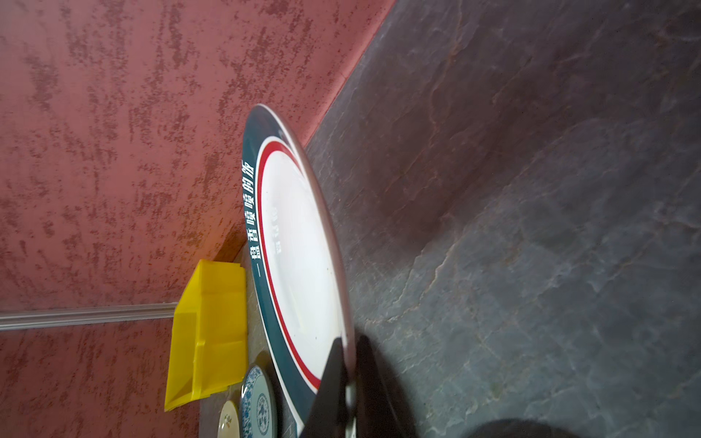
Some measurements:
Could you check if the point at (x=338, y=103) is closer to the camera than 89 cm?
Yes.
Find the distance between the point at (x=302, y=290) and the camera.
16.4 cm.
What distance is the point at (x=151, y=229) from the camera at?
53.6 cm.
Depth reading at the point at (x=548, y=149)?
16.1 cm.
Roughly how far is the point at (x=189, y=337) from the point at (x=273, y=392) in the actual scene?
49.6 cm.
